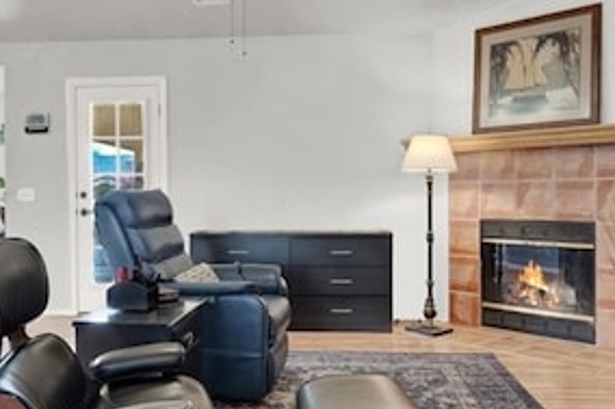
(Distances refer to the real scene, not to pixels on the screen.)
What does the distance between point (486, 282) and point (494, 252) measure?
26 cm

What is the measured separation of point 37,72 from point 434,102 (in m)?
3.51

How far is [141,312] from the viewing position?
10.1ft

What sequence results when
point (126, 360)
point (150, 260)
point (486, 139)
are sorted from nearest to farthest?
1. point (126, 360)
2. point (150, 260)
3. point (486, 139)

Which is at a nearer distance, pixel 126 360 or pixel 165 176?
pixel 126 360

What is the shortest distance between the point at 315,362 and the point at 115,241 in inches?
60.6

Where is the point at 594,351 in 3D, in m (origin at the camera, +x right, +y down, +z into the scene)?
(1.95, 1.00, 4.70)

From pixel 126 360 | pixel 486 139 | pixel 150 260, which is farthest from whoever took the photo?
pixel 486 139

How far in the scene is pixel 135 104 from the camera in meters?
5.81

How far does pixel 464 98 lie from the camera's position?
5532 mm

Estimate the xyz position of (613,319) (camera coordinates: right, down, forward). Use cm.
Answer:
(210, 79, 473)

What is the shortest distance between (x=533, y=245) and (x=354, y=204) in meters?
1.47

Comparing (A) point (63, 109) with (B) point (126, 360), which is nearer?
(B) point (126, 360)

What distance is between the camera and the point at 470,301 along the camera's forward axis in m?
5.49

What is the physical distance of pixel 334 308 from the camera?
5301 millimetres

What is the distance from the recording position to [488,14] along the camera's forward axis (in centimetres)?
534

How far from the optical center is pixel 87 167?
5.82m

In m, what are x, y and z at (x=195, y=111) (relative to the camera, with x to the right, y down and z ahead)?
(-0.99, -0.82, 5.76)

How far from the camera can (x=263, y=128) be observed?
5.75 metres

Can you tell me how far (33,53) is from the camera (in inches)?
227

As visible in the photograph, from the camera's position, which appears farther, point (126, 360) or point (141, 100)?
point (141, 100)

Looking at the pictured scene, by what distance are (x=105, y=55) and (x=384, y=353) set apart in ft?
11.5

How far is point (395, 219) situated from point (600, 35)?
6.90ft
